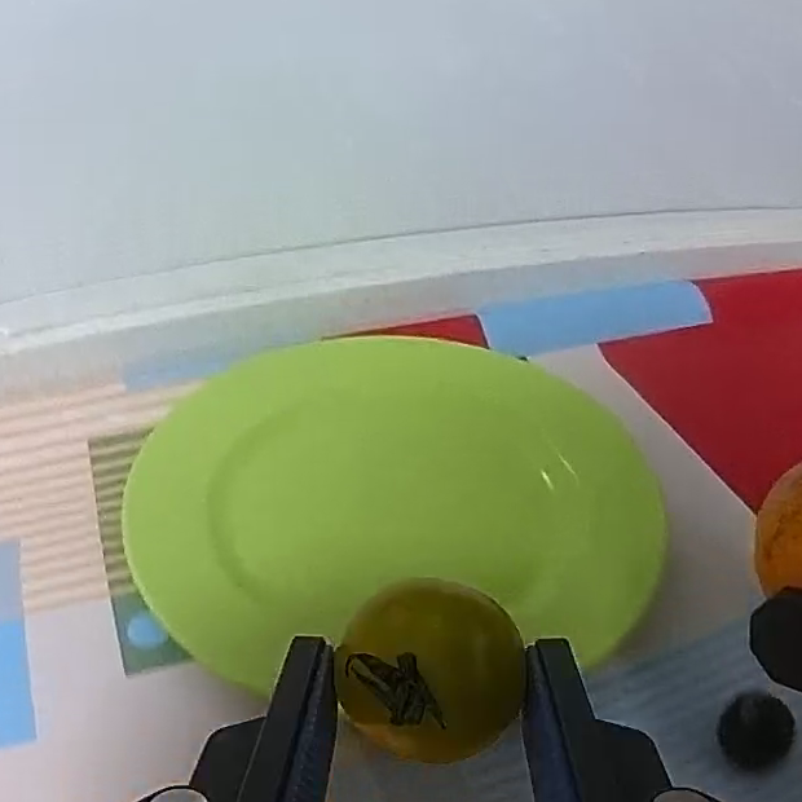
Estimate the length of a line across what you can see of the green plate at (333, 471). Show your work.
True size ≈ 21.6 cm
Edge pixels: (124, 532), (657, 484)
Apparent size = sqrt((657 - 124)^2 + (532 - 484)^2) = 535 px
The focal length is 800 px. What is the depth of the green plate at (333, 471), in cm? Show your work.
Distance from the camera = focal length * true size / apparent size = 800 * 21.6 / 535 = 32.3 cm
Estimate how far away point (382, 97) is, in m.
0.350
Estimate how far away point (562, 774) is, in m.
0.090
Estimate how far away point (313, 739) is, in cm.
10.1
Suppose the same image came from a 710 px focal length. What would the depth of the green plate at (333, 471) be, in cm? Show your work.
Distance from the camera = focal length * true size / apparent size = 710 * 21.6 / 535 = 28.7 cm
